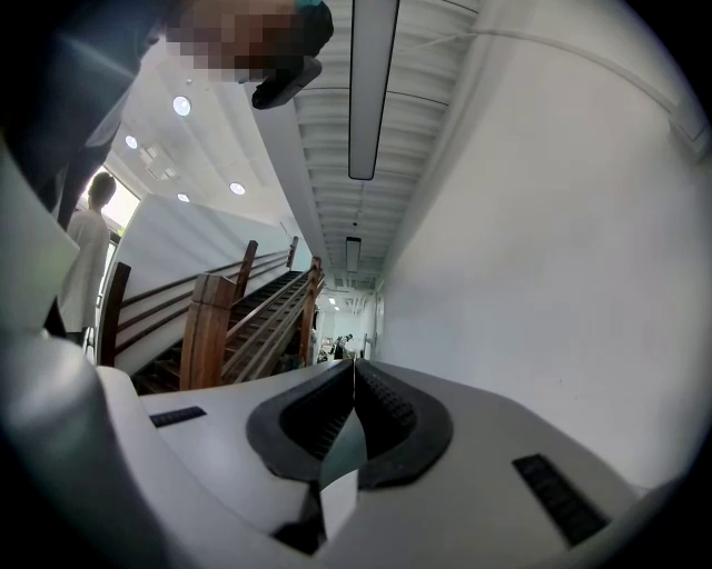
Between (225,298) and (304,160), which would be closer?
(225,298)

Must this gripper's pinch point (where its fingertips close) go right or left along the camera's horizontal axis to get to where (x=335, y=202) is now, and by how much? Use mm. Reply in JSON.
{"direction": "left", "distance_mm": 253}

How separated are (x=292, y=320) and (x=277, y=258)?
2.327 metres

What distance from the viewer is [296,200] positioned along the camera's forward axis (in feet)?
5.353

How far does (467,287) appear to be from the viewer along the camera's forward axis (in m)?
0.717

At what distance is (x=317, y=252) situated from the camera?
110.65 inches

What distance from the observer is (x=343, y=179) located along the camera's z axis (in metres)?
1.558

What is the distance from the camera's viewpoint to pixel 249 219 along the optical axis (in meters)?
2.920

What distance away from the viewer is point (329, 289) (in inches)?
160.16

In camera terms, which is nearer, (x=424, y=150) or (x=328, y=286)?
(x=424, y=150)

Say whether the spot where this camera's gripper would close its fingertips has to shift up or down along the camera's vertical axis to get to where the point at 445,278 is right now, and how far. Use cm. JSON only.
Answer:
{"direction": "up", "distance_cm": 7.6}

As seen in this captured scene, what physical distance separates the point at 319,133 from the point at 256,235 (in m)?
2.884

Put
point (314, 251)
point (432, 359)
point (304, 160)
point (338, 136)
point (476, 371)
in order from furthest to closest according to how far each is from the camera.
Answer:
point (314, 251)
point (304, 160)
point (338, 136)
point (432, 359)
point (476, 371)

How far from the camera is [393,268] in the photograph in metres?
2.412

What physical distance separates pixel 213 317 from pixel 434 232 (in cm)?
143.6

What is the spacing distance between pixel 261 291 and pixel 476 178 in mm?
3802

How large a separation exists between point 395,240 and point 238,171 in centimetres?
266.4

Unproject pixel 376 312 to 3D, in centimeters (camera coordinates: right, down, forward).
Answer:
(42.1, 66.5, 359.7)

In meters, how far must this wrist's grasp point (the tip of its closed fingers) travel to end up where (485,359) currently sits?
0.713

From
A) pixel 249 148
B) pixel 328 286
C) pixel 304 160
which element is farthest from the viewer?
pixel 328 286

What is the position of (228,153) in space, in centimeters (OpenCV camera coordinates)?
(-181.3, -181.5, 168.0)

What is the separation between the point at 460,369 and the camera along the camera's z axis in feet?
2.259

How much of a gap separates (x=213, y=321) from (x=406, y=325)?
1.548 meters

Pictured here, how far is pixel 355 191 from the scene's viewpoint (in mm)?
1709

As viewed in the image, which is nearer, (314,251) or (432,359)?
(432,359)

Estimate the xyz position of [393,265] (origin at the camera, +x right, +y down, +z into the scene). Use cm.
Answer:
(53.0, -25.3, 243.0)

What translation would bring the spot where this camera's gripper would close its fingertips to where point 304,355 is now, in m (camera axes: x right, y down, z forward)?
(-0.896, 1.195, 2.570)
